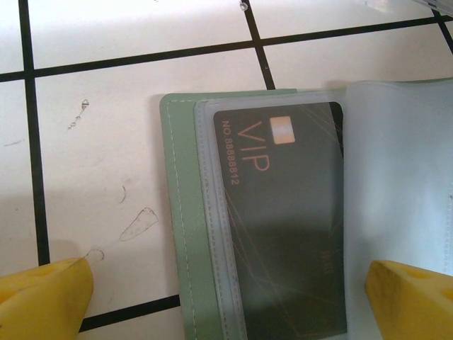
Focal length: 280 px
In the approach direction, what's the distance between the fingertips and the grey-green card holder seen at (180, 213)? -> About 0.6in
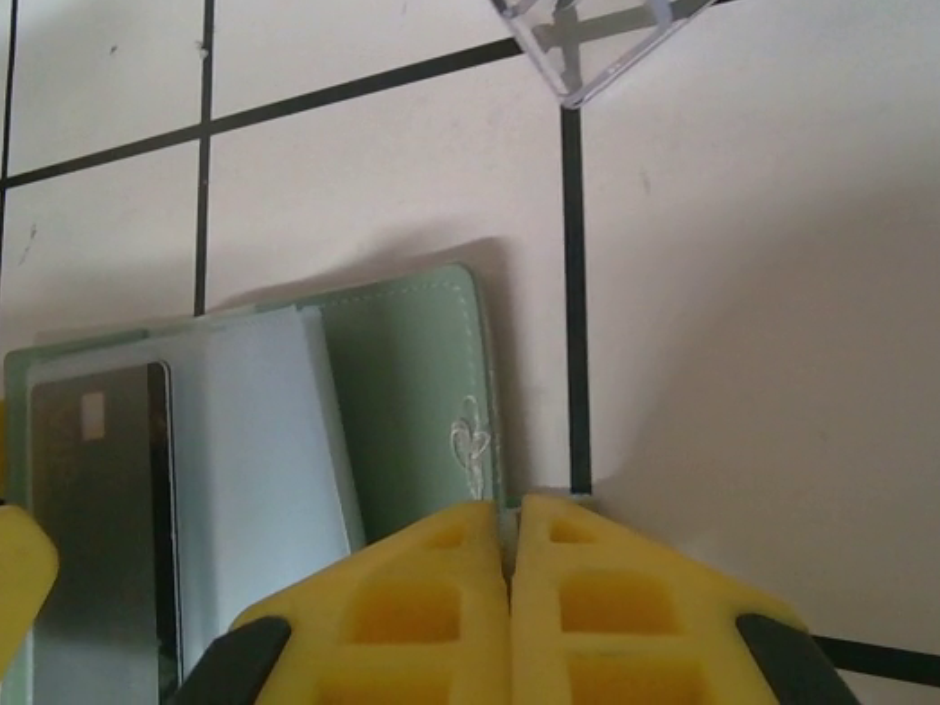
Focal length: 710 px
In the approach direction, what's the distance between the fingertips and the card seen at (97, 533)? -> About 2.1in
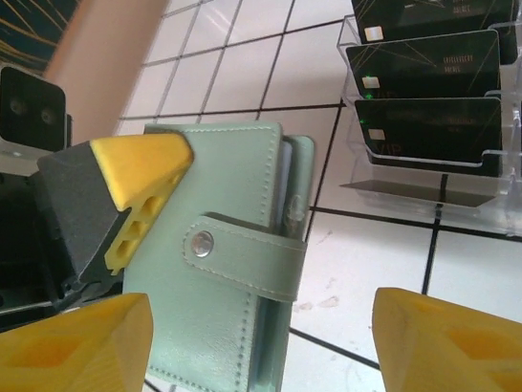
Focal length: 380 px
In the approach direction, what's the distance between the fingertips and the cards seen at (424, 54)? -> About 6.1in
